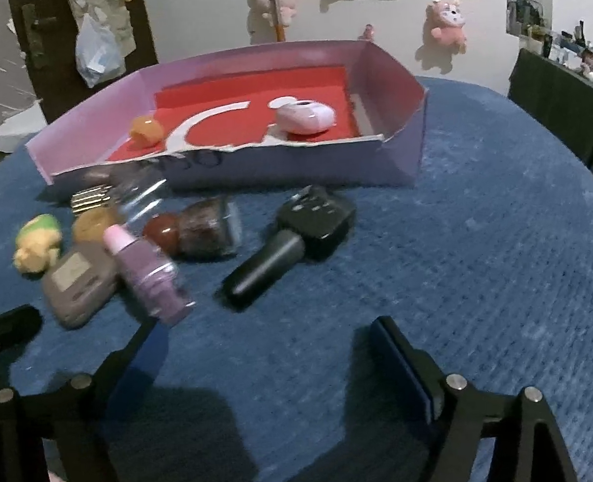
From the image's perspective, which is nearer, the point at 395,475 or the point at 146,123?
the point at 395,475

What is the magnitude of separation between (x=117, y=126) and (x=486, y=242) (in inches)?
15.52

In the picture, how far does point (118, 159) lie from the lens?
10.52 inches

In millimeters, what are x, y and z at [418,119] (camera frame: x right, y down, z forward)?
(74, -71, 158)

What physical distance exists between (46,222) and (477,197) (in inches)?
11.82

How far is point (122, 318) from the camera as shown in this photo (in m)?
0.133

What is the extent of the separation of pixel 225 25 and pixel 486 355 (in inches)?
60.65

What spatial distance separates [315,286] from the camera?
0.143 m

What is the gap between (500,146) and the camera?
0.238 meters

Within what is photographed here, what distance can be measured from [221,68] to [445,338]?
379 millimetres

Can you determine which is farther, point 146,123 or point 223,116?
point 223,116

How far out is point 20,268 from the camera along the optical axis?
147 millimetres

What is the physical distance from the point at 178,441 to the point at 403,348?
0.090m

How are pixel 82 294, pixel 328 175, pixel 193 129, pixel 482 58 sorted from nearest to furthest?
1. pixel 82 294
2. pixel 328 175
3. pixel 193 129
4. pixel 482 58

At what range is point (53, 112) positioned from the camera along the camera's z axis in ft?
2.279

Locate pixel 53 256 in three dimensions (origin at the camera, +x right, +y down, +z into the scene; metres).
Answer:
(-0.165, 0.011, 0.157)

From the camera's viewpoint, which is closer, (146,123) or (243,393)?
(243,393)

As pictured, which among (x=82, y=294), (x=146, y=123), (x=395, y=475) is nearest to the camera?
(x=395, y=475)

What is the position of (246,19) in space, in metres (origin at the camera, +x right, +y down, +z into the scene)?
(-0.206, -1.030, 1.106)

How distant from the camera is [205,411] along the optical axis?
3.99 inches

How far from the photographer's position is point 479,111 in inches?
12.05

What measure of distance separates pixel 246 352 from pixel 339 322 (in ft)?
0.139

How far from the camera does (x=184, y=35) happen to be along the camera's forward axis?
1.174 m
